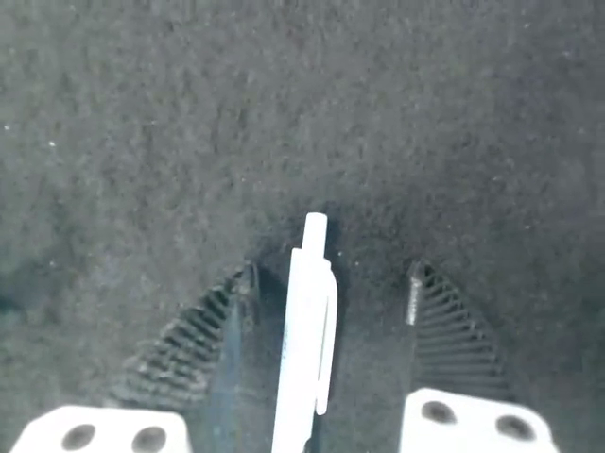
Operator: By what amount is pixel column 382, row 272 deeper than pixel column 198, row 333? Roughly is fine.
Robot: Looks like 3cm.
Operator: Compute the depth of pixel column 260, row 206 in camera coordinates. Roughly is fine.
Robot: Maybe 12cm.
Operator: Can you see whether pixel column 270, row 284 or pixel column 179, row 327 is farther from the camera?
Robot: pixel column 270, row 284
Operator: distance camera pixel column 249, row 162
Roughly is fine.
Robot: About 12cm from the camera.
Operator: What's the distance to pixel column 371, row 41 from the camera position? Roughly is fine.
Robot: 12cm or so.
